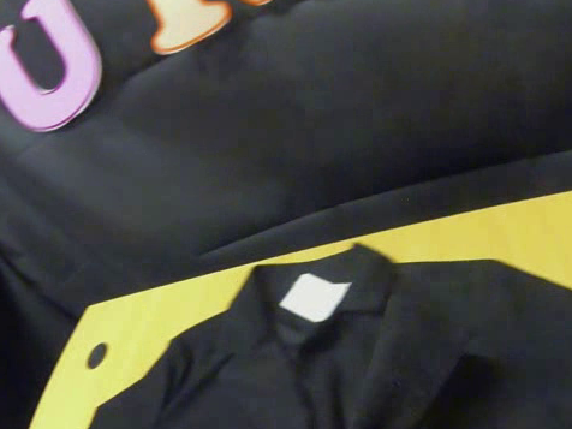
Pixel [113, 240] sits 755 mm from the camera.
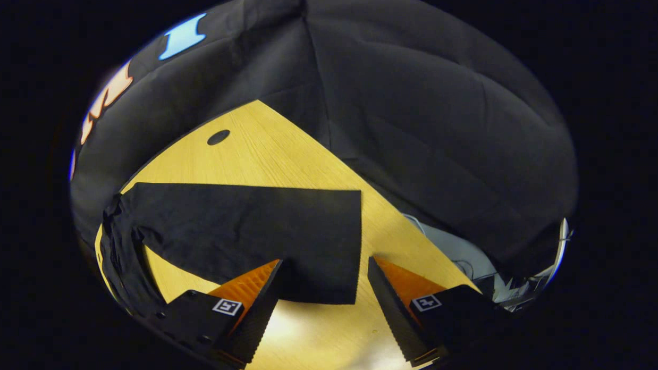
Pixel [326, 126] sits 911 mm from the camera.
